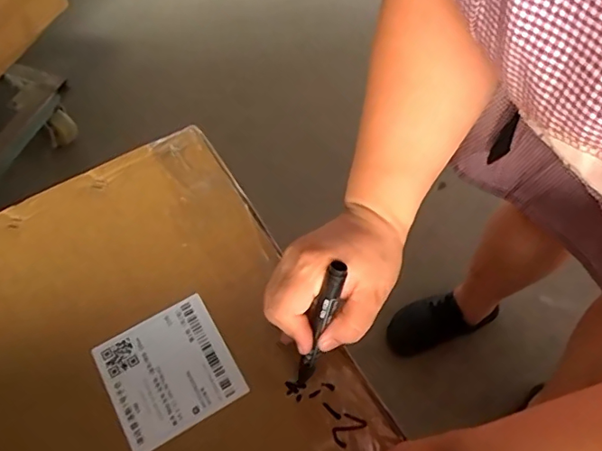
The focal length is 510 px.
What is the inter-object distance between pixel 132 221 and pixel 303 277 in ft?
0.71

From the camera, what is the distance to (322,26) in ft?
6.78

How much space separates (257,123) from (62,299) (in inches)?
62.49

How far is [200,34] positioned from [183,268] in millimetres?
1516

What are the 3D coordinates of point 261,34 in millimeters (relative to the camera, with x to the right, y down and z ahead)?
(-152, -731, 1944)

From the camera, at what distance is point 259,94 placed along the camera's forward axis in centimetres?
197.2

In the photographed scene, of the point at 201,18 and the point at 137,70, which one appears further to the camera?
the point at 201,18

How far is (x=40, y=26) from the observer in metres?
1.28

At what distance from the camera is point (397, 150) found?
379mm

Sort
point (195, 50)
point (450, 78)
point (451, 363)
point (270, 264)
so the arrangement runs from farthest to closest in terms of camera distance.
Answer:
point (195, 50)
point (451, 363)
point (270, 264)
point (450, 78)

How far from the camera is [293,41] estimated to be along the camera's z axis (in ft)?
6.62

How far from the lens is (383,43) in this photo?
38.1 centimetres

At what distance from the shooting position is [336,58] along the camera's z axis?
2111 millimetres

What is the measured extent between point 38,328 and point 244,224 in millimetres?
203

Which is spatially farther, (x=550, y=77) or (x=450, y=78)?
(x=450, y=78)

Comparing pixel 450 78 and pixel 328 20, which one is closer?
pixel 450 78

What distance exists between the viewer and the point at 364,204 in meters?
0.39

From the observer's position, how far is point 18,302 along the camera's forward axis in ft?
1.50

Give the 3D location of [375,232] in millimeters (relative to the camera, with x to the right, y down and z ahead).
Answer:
(55, 5, 380)

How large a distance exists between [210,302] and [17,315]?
0.17 metres

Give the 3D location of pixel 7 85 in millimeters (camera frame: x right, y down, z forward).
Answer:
(-709, -339, 1231)

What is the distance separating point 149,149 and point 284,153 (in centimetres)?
152.3

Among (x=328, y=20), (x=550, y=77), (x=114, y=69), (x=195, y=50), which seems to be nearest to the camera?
(x=550, y=77)
